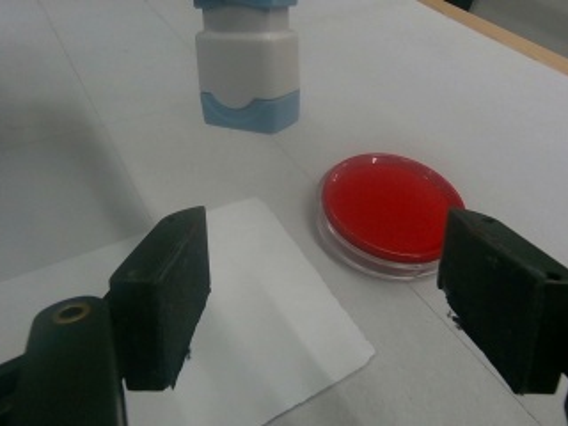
Given 20 cm, is the point at (347, 400) nearer the camera than that? (yes/no)
Answer:
Yes
Does the point at (100, 36) appear closer to the camera than the white sheet located at (249, 320) in this picture? (yes/no)
Answer:
No
How far is the point at (347, 400) away from the white sheet located at (249, 320)? In cm, please. Roughly is fine. Number only.
Answer:
5
Which is the far one, the point at (439, 405) or the point at (2, 96)?
Answer:
point at (2, 96)
depth check: the point at (563, 222) vs the point at (515, 75), which is farther
Answer:
point at (515, 75)
What's the depth of the point at (396, 151) in this frame? In cm, please. Roughly is fine. Number only.
Answer:
25
Compute the norm of the vector from the point at (396, 151) to the point at (439, 405). In cm, please. Roughly is fine. Number only.
Answer:
16
